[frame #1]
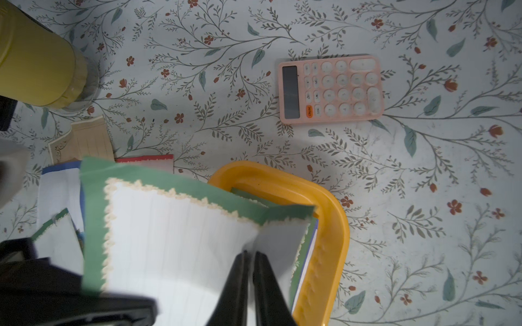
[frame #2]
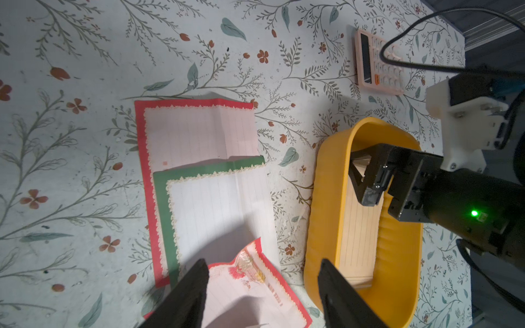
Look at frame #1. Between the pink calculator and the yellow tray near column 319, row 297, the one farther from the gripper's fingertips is the pink calculator.
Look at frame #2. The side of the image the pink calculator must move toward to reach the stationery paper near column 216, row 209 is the left.
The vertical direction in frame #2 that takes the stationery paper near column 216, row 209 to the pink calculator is up.
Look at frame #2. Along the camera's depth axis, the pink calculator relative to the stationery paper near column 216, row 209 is farther.
